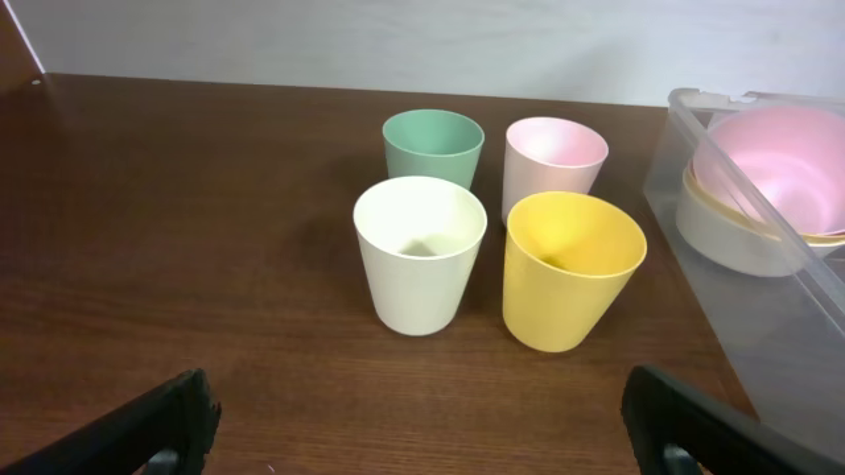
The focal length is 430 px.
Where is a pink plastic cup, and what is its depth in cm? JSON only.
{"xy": [556, 149], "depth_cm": 36.0}
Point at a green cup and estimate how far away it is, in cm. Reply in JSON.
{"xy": [432, 137], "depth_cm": 36.6}
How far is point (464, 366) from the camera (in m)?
0.272
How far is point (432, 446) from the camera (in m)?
0.234
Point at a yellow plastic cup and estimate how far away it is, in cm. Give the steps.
Position in the image: (576, 242)
Edges: (508, 328), (602, 201)
Size in pixels = sqrt((602 - 508)^2 + (328 - 201)^2) = 158 px
Physical size ≈ 10.2 cm
Distance from the camera = focal length * physical size / size in pixels = 430 * 10.2 / 158 = 27.8 cm
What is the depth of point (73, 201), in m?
0.387
